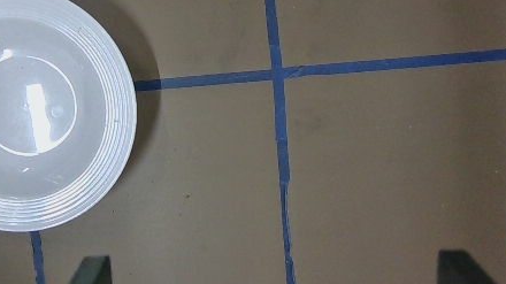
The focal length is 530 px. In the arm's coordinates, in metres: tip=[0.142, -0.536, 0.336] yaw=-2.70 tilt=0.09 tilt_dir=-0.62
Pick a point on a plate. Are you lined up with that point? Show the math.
Plate: at (15, 101)
Where the gripper would land: (262, 122)
Gap right in the picture ≈ -0.231 m
Gap up in the picture ≈ 0.025 m
Picture right, in the arm's axes = (cos(yaw), sin(yaw)) = (cos(-2.70), sin(-2.70)) = (-0.904, -0.427)
Picture up, in the arm's axes = (-sin(yaw), cos(yaw)) = (0.427, -0.904)
Move = gap right × picture right + gap up × picture up = -0.231 × (-0.904, -0.427) + 0.025 × (0.427, -0.904) = (0.219, 0.076) m
New position = tip + move = (0.142, -0.536) + (0.219, 0.076) = (0.361, -0.460) m
Distance to move = √(0.219² + 0.076²) = 0.232 m
Lined up (within 0.02 m)? 0.232 ≥ 0.02, so no
